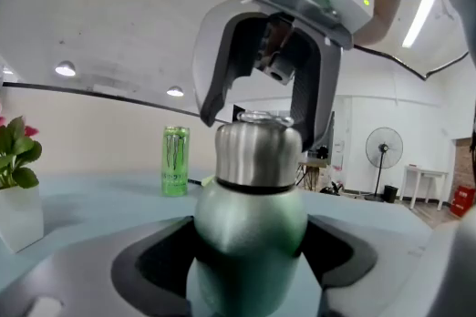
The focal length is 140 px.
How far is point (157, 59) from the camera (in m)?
3.49
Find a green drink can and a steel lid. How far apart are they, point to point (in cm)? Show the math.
Green drink can: pixel (173, 158), depth ≈ 25.0 cm
Steel lid: pixel (256, 155), depth ≈ 7.6 cm
Gap across the image ≈ 14.4 cm
Depth gap = 25.0 - 7.6 = 17.4 cm
Distance = √(gap across the image² + depth gap²) = √(14.4² + 17.4²) = 22.6 cm
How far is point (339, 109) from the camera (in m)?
3.24
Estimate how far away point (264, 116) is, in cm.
7.9
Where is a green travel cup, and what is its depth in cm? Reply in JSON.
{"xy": [249, 234], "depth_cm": 7.2}
